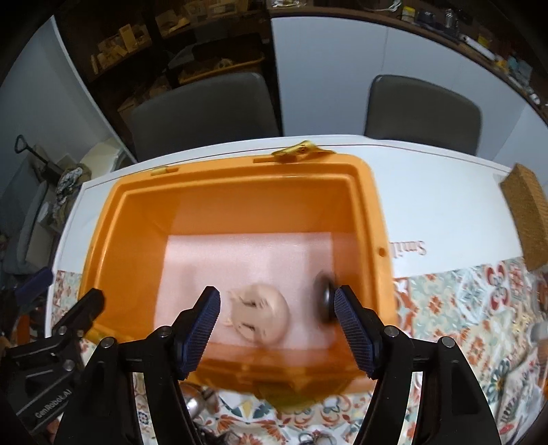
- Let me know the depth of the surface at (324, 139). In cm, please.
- 39.4 cm
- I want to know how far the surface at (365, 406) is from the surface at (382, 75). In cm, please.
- 57.1 cm
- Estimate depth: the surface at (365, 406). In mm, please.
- 193 mm
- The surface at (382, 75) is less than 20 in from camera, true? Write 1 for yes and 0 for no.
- 1
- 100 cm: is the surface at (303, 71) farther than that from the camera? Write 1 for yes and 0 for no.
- 0
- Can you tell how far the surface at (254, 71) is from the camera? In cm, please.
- 67.2 cm
